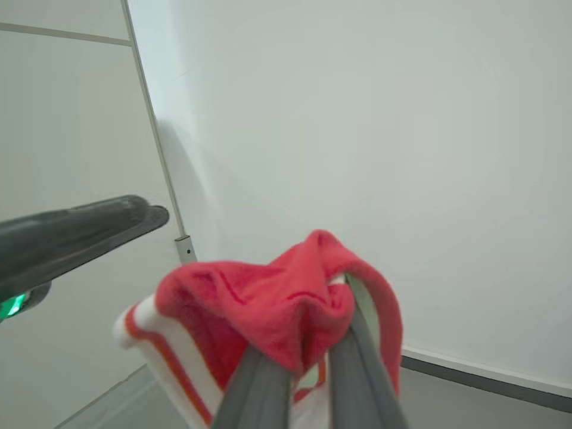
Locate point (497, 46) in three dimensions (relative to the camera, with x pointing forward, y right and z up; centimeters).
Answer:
(44.6, 34.0, 27.2)

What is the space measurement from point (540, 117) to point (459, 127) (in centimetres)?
12.4

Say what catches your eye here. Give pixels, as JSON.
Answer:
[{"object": "clothing", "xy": [260, 297]}]

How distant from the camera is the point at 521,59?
16.97 inches

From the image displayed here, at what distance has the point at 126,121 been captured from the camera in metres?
0.769

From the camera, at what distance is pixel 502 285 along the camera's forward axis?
0.534 meters

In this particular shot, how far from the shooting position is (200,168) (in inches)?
41.00

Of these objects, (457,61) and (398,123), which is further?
(398,123)

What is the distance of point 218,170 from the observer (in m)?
0.986

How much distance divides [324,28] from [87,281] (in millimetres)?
759

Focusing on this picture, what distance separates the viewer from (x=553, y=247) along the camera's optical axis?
463 mm

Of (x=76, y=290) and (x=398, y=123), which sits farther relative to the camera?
(x=76, y=290)

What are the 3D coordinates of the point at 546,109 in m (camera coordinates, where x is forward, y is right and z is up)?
(0.425, 0.413, 0.169)

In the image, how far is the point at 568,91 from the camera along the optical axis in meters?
0.402

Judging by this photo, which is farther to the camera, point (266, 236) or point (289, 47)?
point (266, 236)

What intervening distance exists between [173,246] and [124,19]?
566 millimetres

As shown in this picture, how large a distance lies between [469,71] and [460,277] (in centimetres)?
39.9

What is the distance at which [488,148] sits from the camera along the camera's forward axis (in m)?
0.491
